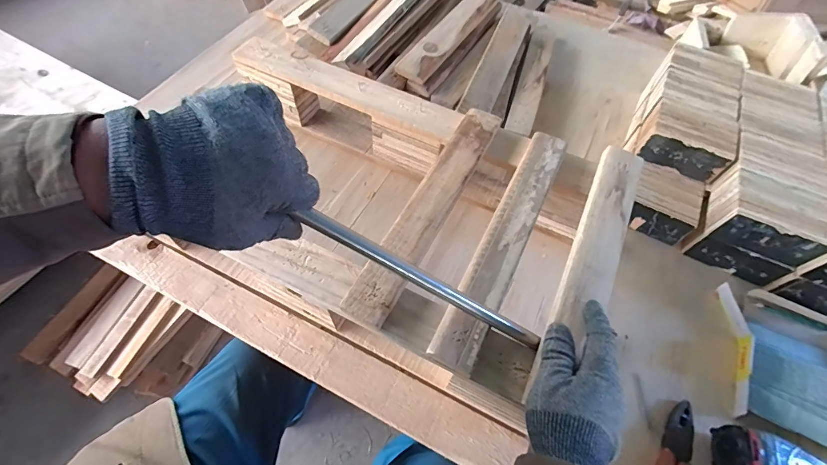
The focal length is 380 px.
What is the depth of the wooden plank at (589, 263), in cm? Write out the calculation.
Opposite edges: (641, 158), (579, 353)
Actual size ≈ 23.8 cm
Size in the image = √((641 - 579)² + (353 - 158)²) = 205 px
Depth = focal length × actual size / size in the image = 380 × 23.8 / 205 = 44.1 cm
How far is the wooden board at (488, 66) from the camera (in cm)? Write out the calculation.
Opposite edges: (515, 8), (463, 113)
Actual size ≈ 23.6 cm
Size in the image = √((515 - 463)² + (113 - 8)²) = 117 px
Depth = focal length × actual size / size in the image = 380 × 23.6 / 117 = 76.6 cm
